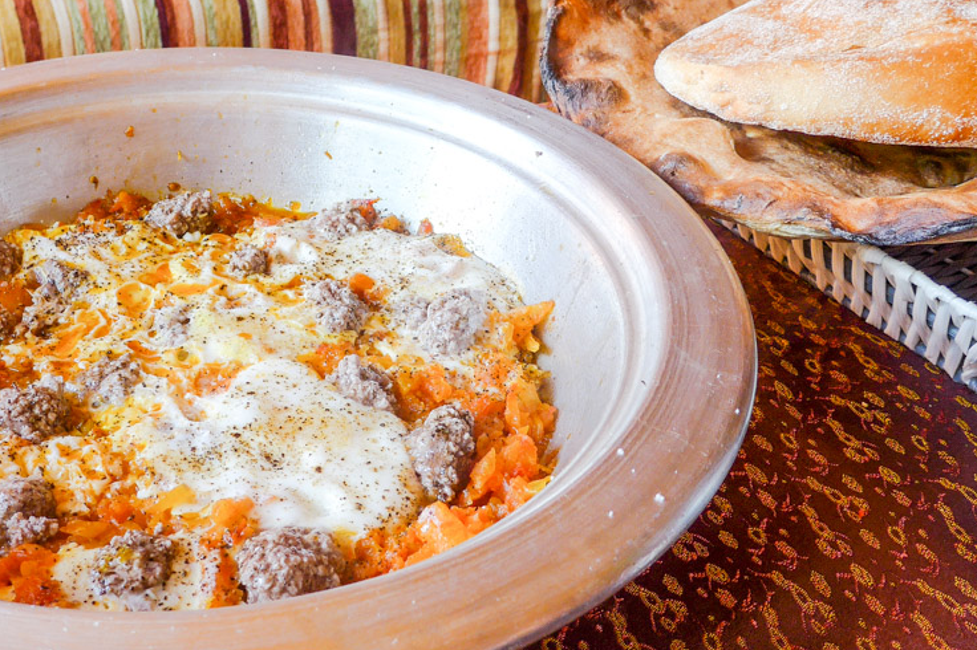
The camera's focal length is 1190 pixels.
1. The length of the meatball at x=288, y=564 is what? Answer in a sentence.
It's 3.1 centimeters long.
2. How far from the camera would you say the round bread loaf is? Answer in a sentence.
The depth is 42.1 centimeters.
